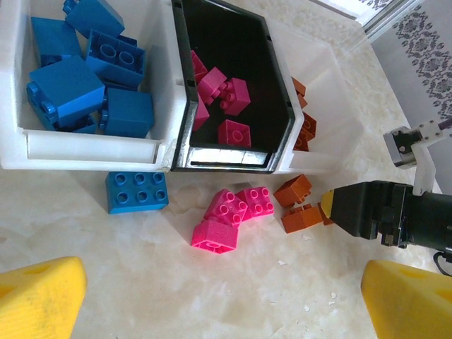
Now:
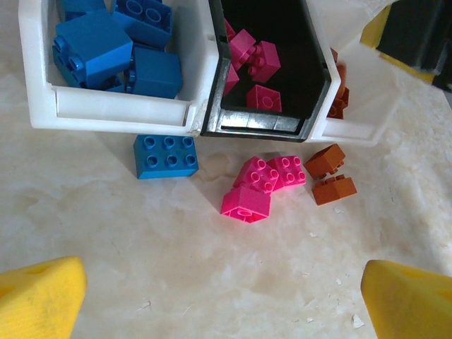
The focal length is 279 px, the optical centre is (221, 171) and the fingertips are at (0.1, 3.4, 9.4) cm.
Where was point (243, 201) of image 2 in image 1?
[210, 235]
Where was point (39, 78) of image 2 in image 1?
[11, 123]
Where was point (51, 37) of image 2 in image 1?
[25, 81]
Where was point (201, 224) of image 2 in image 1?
[171, 256]
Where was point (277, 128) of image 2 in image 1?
[246, 162]
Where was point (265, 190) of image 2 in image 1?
[233, 222]
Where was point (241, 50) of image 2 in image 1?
[212, 87]
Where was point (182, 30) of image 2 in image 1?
[155, 69]
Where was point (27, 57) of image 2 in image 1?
out of view
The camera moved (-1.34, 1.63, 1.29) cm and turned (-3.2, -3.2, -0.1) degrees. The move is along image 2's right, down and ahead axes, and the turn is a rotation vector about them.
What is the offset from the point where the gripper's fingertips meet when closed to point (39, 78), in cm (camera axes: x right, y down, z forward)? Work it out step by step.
Match in image 1: (11, 123)
Lens distortion: small
Corrected for the turn = (11, 123) rotated by (3.2, 3.2, 0.1) degrees = (32, 109)
Shift in y = 109 - 78 = 31 px
Pixels from centre = 109 - 171 = -62 px
Depth = (focal length × move down - pixels from centre × move ahead) / shift = (279 × 1.63 - (-62) × 1.29) / 31 = (454.77 - (-79.98)) / 31 = 534.75 / 31 = 17.2 cm
Right of the camera ≈ -11.3 cm
Down from the camera ≈ -5.9 cm
From the fingertips = (right, down, depth) - fingertips = (-11.3, -5.9, 17.2) - (0.1, 3.4, 9.4) = (-11.4, -9.3, 7.8) cm
Would the fingertips close on that exact spot? no
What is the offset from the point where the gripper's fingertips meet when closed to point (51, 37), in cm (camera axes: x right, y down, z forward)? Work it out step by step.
Match in image 1: (25, 81)
Lens distortion: small
Corrected for the turn = (25, 81) rotated by (3.2, 3.2, 0.1) degrees = (44, 67)
Shift in y = 67 - 37 = 30 px
Pixels from centre = 67 - 171 = -104 px
Depth = (focal length × move down - pixels from centre × move ahead) / shift = (279 × 1.63 - (-104) × 1.29) / 30 = (454.77 - (-134.16)) / 30 = 588.93 / 30 = 19.6 cm
Right of the camera ≈ -12.1 cm
Down from the camera ≈ -9.6 cm
From the fingertips = (right, down, depth) - fingertips = (-12.1, -9.6, 19.6) - (0.1, 3.4, 9.4) = (-12.2, -13.0, 10.2) cm
Would the fingertips close on that exact spot? no
